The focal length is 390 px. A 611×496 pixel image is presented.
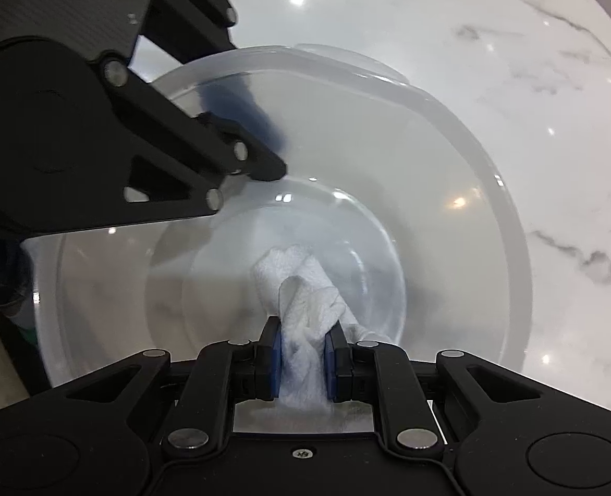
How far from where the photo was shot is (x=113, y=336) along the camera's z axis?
163 mm

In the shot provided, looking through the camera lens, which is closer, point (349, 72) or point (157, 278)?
point (349, 72)

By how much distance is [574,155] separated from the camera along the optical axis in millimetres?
226

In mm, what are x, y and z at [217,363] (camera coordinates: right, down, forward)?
(-21, 28, 89)

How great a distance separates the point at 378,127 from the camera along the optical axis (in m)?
0.148

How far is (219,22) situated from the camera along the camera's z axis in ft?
0.420

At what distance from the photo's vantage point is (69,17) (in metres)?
0.063

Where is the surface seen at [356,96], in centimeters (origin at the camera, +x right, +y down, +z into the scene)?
(1.9, -5.6, 13.6)

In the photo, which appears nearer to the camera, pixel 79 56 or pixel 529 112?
pixel 79 56

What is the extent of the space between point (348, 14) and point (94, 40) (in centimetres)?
19.1

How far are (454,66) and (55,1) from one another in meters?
0.231

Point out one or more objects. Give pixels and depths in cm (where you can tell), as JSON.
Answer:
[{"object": "bowl", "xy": [462, 174]}, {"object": "white cloth", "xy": [300, 294], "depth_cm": 13.5}]

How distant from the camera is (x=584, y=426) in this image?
5.0cm

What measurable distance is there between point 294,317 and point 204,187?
5.2 centimetres

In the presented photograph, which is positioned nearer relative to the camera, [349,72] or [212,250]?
[349,72]

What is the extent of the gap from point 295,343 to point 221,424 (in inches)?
2.40

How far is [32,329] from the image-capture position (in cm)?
43.4

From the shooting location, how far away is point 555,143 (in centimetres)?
22.4
